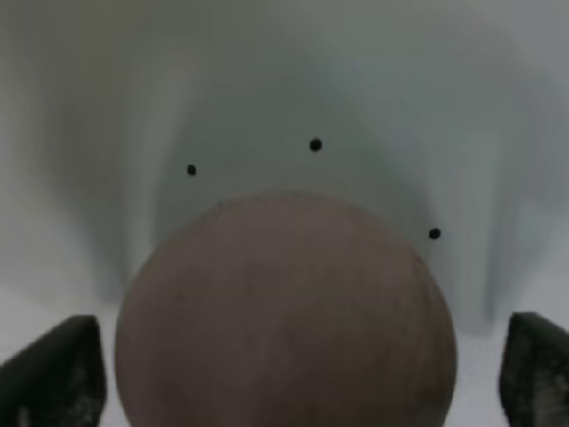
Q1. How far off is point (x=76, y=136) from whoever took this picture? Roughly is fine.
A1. 0.13 m.

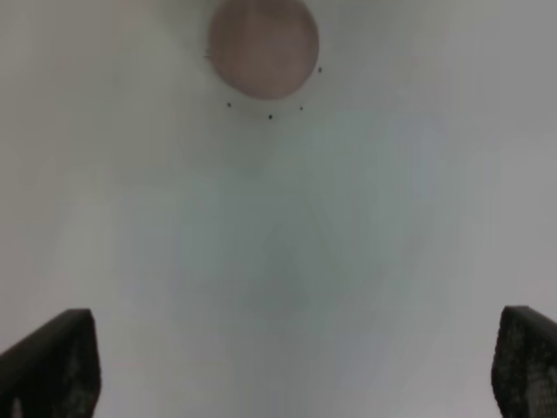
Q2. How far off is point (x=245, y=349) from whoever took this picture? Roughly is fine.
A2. 0.33 m.

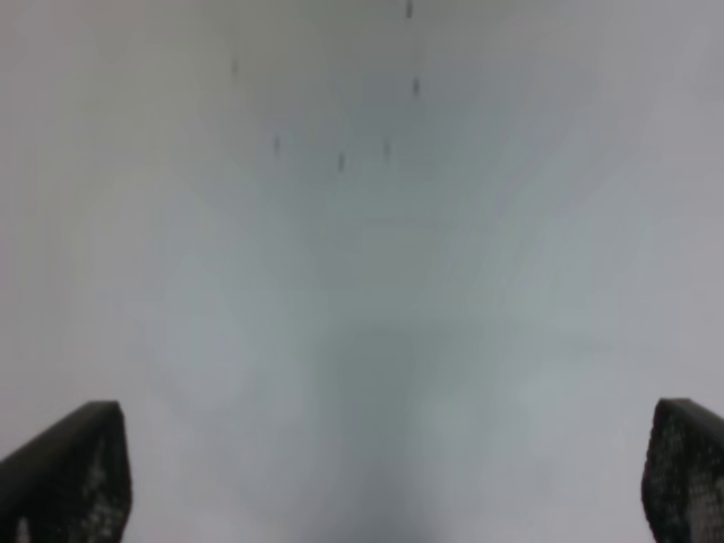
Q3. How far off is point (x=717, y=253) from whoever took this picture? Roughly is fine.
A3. 0.29 m.

